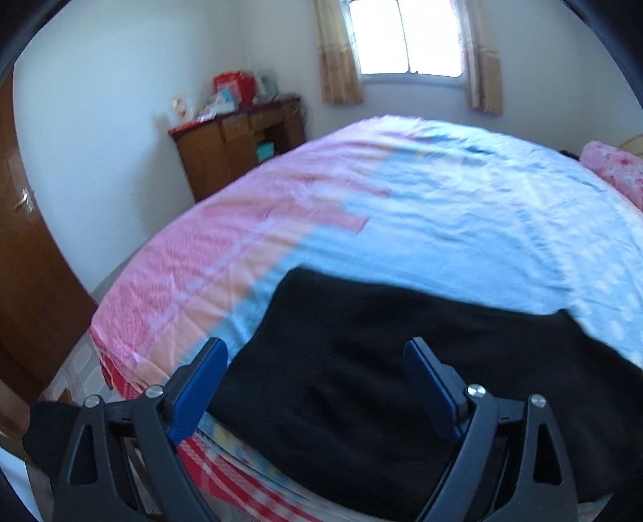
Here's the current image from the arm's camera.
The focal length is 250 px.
Point to a wooden dresser.
(240, 140)
Could you check if the bed at (442, 209) is closer to the camera than 500 millimeters?
yes
How far off is the point at (324, 327) from the point at (136, 348)? (Unit: mm) No need to be exact.
170 millimeters
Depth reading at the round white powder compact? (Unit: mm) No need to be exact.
round white powder compact not found
